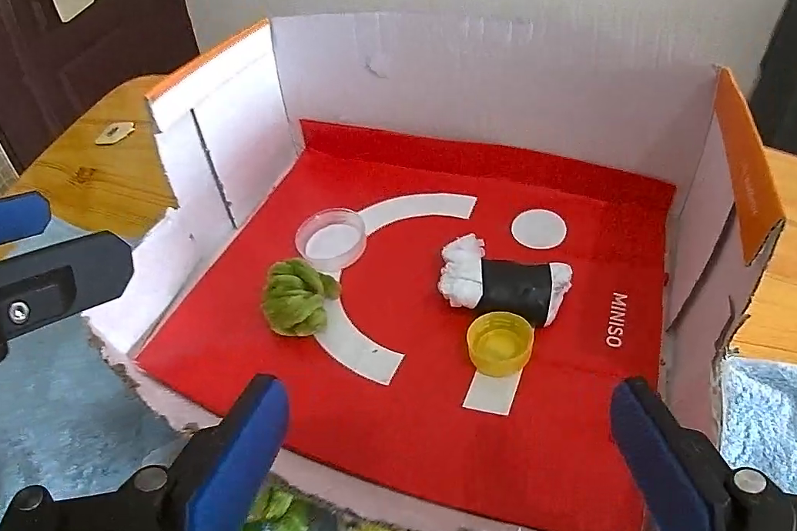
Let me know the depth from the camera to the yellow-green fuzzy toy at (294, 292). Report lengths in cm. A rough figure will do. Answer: 22 cm.
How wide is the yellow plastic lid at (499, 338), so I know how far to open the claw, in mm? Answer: 31 mm.
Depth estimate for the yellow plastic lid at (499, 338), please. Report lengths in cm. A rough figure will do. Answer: 22 cm.
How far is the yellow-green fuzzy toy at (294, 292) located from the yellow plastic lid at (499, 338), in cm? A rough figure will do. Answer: 10 cm.
